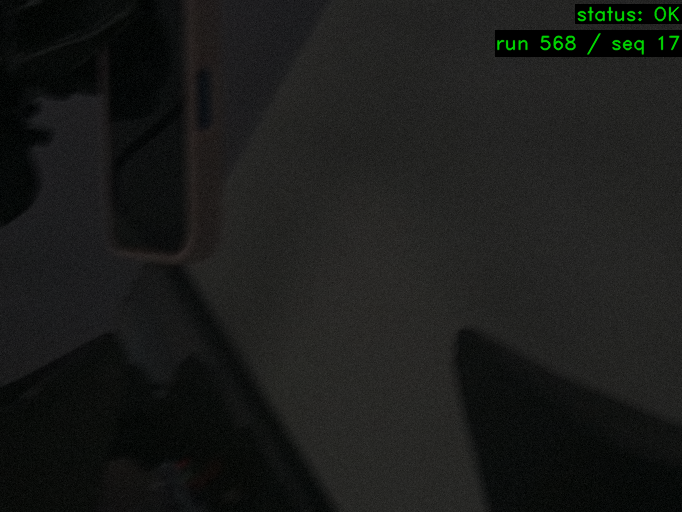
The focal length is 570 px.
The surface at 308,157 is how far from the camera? 0.625 m.
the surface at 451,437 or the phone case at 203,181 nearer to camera The phone case at 203,181.
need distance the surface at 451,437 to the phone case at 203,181 0.309 m.
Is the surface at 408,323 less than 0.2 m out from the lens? No.
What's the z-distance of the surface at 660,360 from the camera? 0.343 m.
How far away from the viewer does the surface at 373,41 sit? 0.604 m.
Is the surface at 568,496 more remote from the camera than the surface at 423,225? No.
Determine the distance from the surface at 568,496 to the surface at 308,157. 0.559 m.
